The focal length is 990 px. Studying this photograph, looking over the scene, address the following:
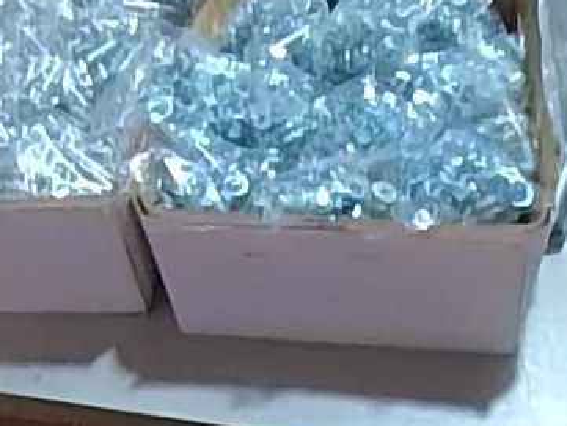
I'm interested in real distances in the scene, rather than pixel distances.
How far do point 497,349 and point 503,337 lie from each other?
11mm

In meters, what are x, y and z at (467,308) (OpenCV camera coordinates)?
(0.101, 0.053, 0.538)

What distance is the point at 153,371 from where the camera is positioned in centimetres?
58.6

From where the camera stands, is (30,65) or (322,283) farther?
(30,65)

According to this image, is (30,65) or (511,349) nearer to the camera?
(511,349)

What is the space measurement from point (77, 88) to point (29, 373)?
0.179 m

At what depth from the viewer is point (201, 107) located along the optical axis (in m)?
0.572

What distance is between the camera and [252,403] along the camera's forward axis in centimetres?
56.2

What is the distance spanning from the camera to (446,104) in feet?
1.901

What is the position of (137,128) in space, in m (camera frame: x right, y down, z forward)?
(-0.085, -0.050, 0.581)

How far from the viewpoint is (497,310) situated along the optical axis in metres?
0.535

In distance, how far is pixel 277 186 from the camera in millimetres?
540

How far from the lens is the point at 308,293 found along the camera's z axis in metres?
0.552

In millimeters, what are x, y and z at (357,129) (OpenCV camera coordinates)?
(42, -47, 558)

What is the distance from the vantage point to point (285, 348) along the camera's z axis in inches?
22.92

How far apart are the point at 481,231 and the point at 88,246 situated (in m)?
0.222

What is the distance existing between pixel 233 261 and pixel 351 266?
0.216 feet

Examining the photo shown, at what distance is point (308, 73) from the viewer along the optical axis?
0.599 meters

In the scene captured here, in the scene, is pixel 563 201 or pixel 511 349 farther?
pixel 563 201

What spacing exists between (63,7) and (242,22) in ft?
0.386

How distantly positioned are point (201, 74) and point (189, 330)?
0.154 meters
